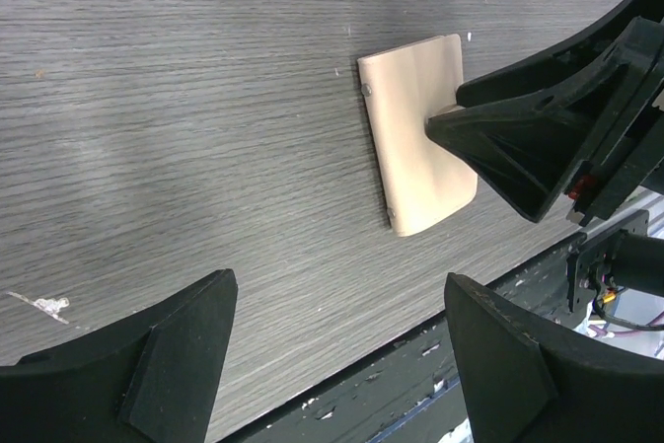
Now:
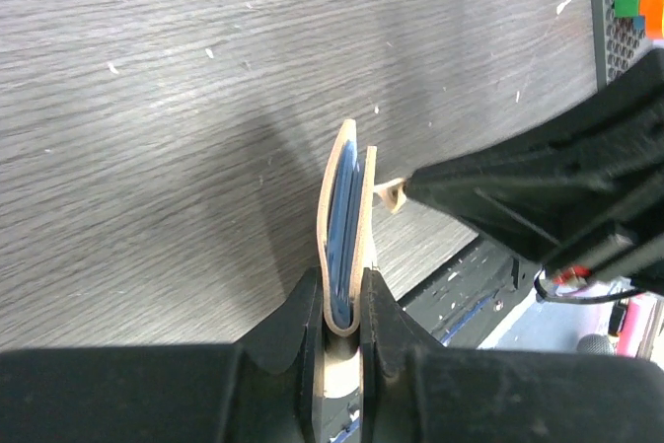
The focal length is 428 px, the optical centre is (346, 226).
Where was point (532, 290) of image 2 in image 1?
[584, 320]
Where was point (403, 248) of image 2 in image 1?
[484, 244]
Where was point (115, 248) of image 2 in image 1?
[316, 188]
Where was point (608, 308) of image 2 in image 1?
hidden
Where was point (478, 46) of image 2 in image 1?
hidden
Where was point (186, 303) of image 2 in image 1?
[345, 242]
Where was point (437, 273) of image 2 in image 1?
[507, 277]
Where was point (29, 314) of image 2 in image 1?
[266, 219]
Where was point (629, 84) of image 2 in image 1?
moved
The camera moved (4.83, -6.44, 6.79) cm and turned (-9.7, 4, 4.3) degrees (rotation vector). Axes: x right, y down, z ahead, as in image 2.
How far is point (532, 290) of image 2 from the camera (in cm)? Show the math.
Match in image 1: (584, 320)
Lens distortion: small
With the camera's turn undone = (584, 320) rotated by (9.7, -4, -4.3) degrees = (546, 228)
Parallax in y = 228 - 290 = -62 px
Pixels from centre = 228 - 226 = 2 px
Depth = (focal length * move down - pixels from centre * move ahead) / parallax = (428 * (-6.44) - 2 * 6.79) / (-62) = (-2756.32 - 13.58) / (-62) = -2769.9 / (-62) = 44.7 cm
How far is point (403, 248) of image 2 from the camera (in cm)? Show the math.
Match in image 1: (484, 244)
Lens distortion: small
With the camera's turn undone = (484, 244) rotated by (9.7, -4, -4.3) degrees = (451, 162)
Parallax in y = 162 - 248 = -86 px
Pixels from centre = 162 - 226 = -64 px
Depth = (focal length * move down - pixels from centre * move ahead) / parallax = (428 * (-6.44) - (-64) * 6.79) / (-86) = (-2756.32 - (-434.56)) / (-86) = -2321.76 / (-86) = 27.0 cm
